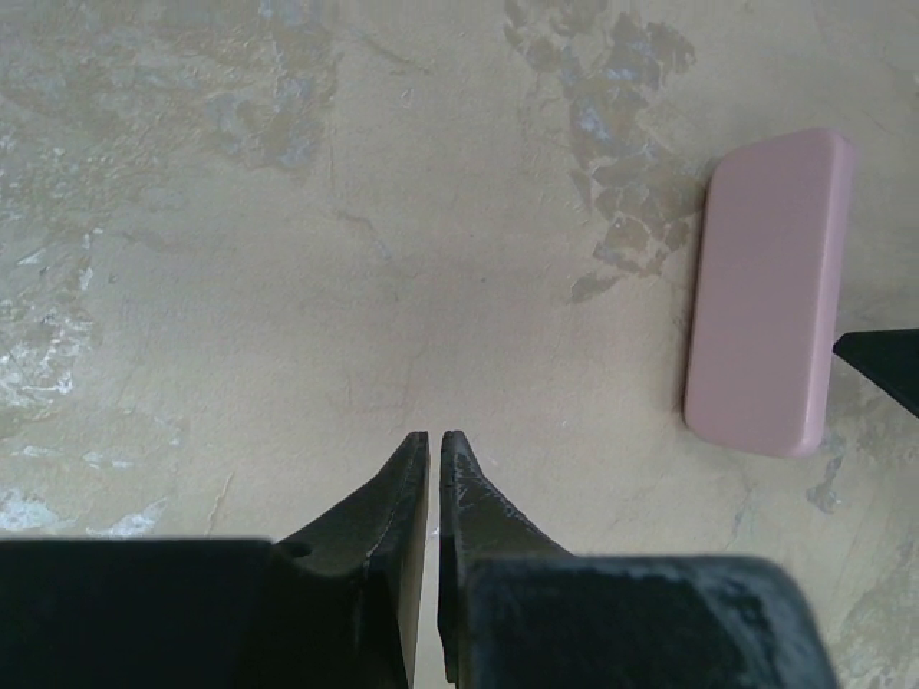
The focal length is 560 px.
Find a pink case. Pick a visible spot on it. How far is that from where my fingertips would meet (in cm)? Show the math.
Where the fingertips would meet: at (435, 443), depth ≈ 14.8 cm
Pink case: at (777, 208), depth ≈ 27.9 cm
Forward = object depth − fingertip depth = 27.9 − 14.8 = 13.1 cm
Right of the fingertips ≈ 16.5 cm
Down from the fingertips ≈ -9.6 cm
Straight-line distance = √(forward² + right² + down²) = √(13.1² + 16.5² + (-9.6)²) = 23.2 cm
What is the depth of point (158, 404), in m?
0.23
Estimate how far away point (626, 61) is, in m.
0.31
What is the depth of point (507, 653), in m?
0.03
